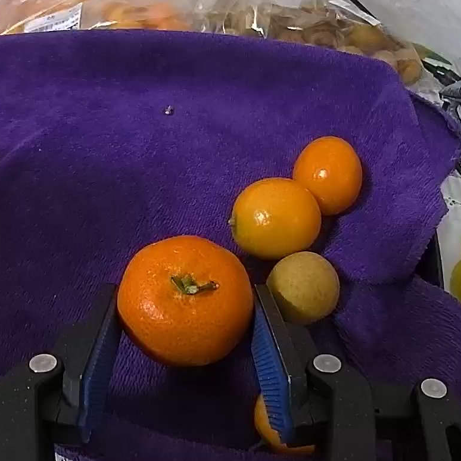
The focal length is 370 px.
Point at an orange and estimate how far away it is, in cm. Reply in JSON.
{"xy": [185, 299], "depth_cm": 9.7}
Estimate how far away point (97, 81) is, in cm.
22.4
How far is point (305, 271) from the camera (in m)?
0.118
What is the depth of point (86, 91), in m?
0.224
